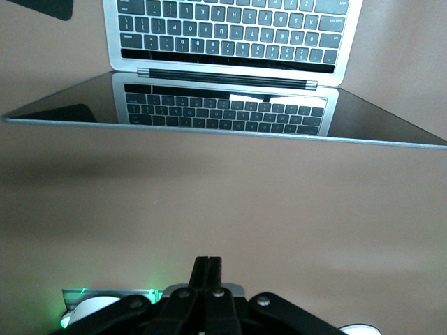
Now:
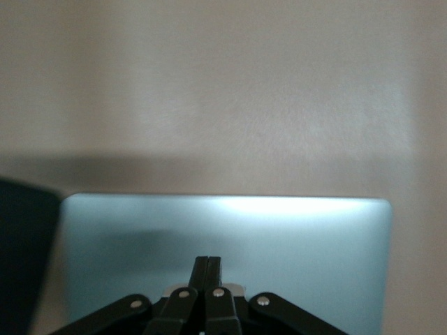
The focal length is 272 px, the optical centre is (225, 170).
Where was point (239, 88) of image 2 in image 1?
out of view
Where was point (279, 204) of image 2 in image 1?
out of view
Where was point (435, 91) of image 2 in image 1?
out of view
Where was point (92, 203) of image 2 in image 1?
out of view
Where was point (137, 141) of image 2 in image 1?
out of view
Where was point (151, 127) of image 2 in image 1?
out of view
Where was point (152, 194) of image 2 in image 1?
out of view
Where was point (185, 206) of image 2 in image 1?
out of view
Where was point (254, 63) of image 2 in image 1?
out of view
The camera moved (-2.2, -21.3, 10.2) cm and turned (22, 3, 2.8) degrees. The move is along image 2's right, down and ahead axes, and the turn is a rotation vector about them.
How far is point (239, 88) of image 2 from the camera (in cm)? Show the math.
Match in image 1: out of view, so can't triangulate
Depth by eye ≈ 24.8 cm
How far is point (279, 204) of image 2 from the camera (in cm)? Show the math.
Match in image 1: out of view, so can't triangulate
Depth by eye ≈ 25.8 cm
